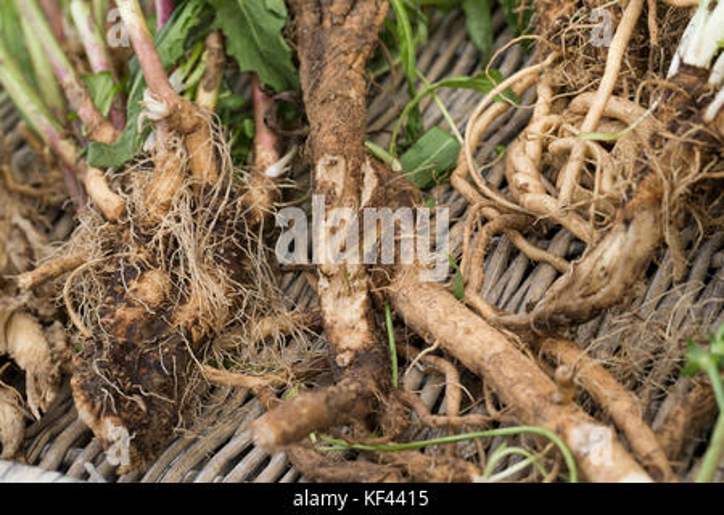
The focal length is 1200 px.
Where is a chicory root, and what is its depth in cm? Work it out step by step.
Position in the image: (509, 375)
Opposite edges: (396, 279), (647, 478)
Apparent size = √((647 - 396)² + (478 - 279)²) = 320 px
True size ≈ 12.8 cm
Distance from the camera = focal length × true size / apparent size = 1200 × 12.8 / 320 = 48.0 cm
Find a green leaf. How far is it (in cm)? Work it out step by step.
Position in the image: (452, 82)
Opposite edges: (394, 124), (501, 78)
Apparent size = √((501 - 394)² + (124 - 78)²) = 116 px
True size ≈ 5.4 cm
Distance from the camera = focal length × true size / apparent size = 1200 × 5.4 / 116 = 55.9 cm
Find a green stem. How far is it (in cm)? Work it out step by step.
Position in the image: (460, 438)
Opposite edges: (319, 435), (570, 451)
Apparent size = √((570 - 319)² + (451 - 435)²) = 252 px
True size ≈ 10.3 cm
Distance from the camera = focal length × true size / apparent size = 1200 × 10.3 / 252 = 49.0 cm
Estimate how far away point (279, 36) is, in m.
0.56
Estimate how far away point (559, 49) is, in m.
0.53
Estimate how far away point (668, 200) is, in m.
0.46
